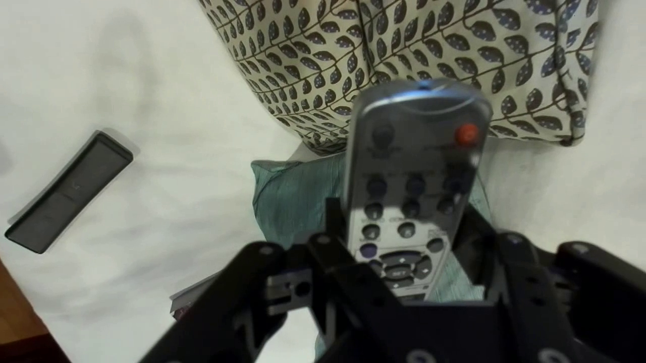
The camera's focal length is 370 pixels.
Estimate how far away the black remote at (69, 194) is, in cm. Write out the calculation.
Physical size: about 19.7 cm
Edges: (22, 246), (118, 142)
Size in the image = sqrt((118 - 22)^2 + (246 - 142)^2) = 142 px
Distance = focal length * physical size / size in the image = 370 * 19.7 / 142 = 51.3 cm
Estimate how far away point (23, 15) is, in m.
0.42
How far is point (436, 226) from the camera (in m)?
0.14
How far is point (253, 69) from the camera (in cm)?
43.9
